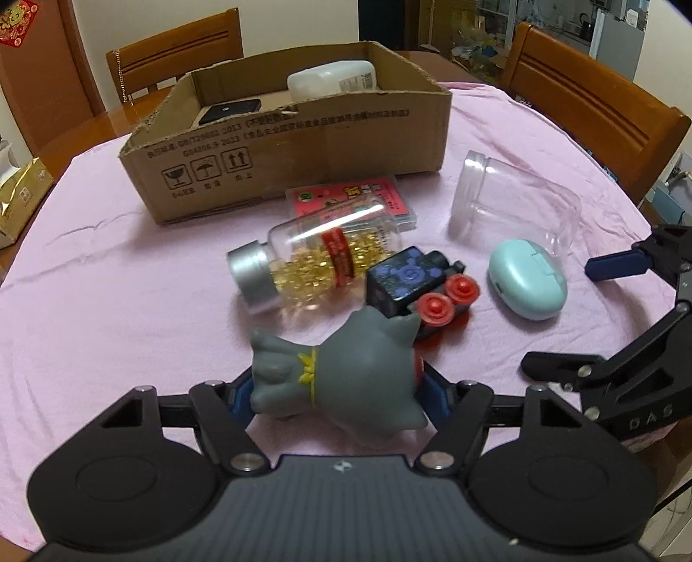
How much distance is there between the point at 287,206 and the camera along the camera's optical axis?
0.238 meters

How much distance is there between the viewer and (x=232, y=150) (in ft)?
0.660

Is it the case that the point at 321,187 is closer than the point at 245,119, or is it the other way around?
the point at 245,119

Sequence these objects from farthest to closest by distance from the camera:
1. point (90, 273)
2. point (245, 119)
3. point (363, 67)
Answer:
point (363, 67) → point (90, 273) → point (245, 119)

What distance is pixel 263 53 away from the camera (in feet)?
1.073

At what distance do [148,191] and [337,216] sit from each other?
0.154 metres

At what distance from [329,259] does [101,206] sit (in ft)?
0.919

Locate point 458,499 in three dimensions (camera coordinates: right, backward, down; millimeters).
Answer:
(21, -47, 38)

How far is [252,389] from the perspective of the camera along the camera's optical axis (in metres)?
0.120

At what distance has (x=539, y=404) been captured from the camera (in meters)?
0.078

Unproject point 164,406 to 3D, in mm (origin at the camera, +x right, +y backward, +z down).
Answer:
(-54, -83, 35)

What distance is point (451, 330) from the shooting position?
0.175 metres

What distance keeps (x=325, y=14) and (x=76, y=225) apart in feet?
6.567

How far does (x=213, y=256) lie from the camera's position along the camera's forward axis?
0.704 ft

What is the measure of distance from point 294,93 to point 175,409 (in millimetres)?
340

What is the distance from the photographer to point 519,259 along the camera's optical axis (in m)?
0.176

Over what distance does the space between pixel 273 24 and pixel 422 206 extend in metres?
2.001

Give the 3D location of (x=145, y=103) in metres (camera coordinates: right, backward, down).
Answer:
(-0.383, -0.464, -0.364)

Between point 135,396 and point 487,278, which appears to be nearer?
point 135,396

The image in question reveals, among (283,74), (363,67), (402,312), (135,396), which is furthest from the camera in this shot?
(283,74)

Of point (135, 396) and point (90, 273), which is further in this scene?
point (90, 273)

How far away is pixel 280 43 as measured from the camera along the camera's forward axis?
1.539 m

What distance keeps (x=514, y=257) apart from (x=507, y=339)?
1.97 inches
